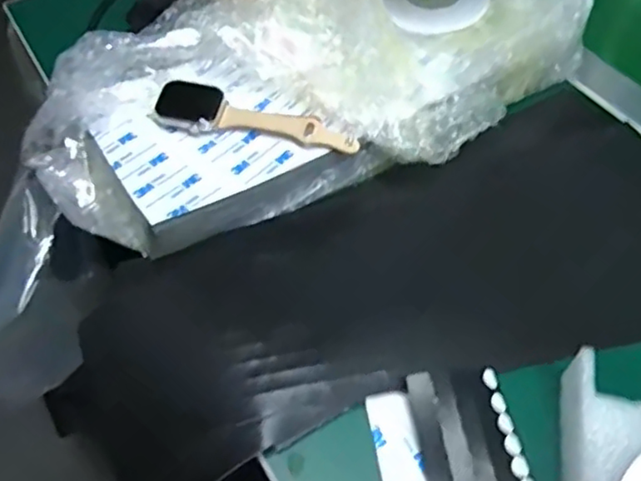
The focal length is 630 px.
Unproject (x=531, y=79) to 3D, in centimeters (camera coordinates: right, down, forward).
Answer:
(15.3, -11.7, 45.5)

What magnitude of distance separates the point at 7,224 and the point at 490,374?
0.339 m

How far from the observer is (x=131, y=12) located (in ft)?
1.425

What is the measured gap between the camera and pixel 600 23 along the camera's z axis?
984 millimetres

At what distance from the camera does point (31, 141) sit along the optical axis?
0.430 m

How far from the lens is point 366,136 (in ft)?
1.299

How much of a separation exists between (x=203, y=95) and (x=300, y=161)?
83 millimetres

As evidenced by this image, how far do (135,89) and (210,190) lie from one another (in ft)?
0.330

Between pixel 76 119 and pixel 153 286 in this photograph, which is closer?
pixel 76 119

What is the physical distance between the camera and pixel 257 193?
0.384 meters

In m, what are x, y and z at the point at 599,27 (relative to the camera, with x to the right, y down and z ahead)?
(0.438, -0.333, 0.987)

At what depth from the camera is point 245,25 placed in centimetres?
40.8

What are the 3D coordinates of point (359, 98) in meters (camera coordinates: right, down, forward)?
(0.025, -0.090, 0.398)

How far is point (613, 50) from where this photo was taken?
1.002 metres

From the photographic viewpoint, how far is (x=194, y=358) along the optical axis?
1.032 meters

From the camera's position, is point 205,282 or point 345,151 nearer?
point 345,151

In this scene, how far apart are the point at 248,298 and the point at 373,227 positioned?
240 millimetres

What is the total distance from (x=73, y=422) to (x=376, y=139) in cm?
80.8

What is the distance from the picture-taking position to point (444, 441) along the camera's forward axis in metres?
0.307

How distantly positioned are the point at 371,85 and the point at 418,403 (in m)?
0.199

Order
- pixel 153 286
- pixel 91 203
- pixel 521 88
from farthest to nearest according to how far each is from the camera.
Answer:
pixel 153 286 > pixel 521 88 > pixel 91 203

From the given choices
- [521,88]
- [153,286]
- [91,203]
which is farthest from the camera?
[153,286]

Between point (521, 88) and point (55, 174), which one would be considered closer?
point (55, 174)
